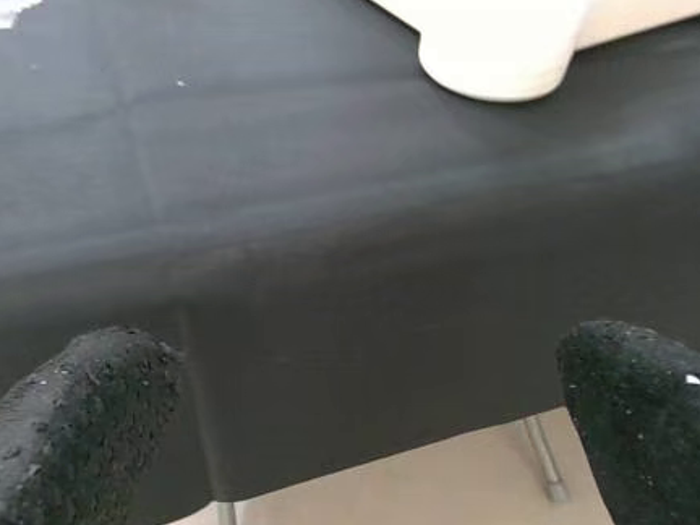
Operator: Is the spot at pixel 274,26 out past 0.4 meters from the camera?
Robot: no
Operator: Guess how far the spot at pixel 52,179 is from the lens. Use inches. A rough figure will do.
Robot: Roughly 9 inches.
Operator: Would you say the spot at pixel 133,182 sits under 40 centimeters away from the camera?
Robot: yes
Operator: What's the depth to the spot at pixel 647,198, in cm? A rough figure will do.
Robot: Maybe 24 centimeters.
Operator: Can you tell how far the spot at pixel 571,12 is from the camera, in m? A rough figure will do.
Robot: That's 0.25 meters.
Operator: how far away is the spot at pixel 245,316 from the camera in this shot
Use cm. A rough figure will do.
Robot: About 22 centimeters from the camera.
